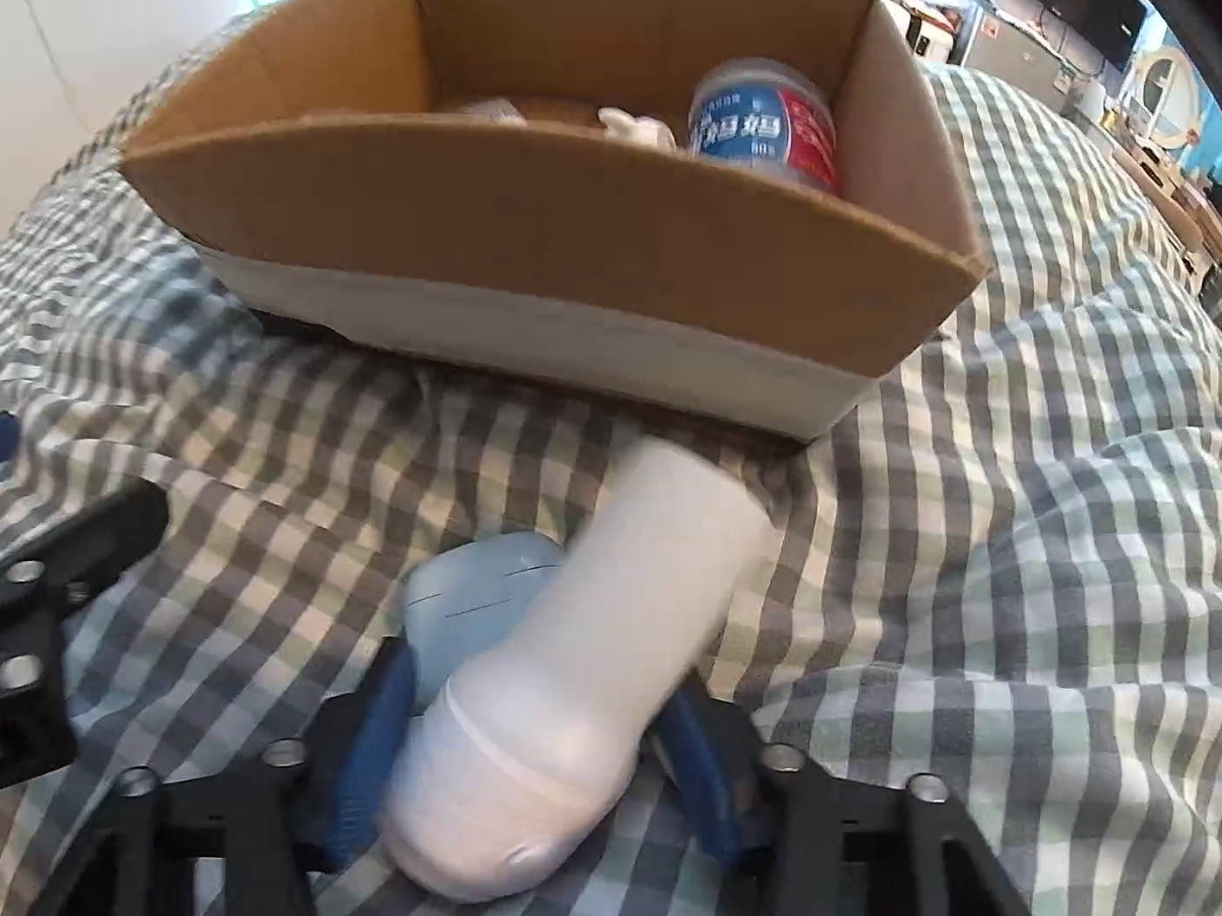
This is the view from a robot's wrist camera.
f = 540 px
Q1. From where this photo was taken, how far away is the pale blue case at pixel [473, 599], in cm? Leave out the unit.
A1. 13.6

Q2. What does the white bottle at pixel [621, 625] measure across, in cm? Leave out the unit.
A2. 3.2

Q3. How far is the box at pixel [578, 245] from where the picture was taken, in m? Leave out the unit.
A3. 0.098

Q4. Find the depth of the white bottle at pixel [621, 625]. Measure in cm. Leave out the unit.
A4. 9.5

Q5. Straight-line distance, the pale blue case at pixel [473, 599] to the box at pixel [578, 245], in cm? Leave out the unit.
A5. 8.9

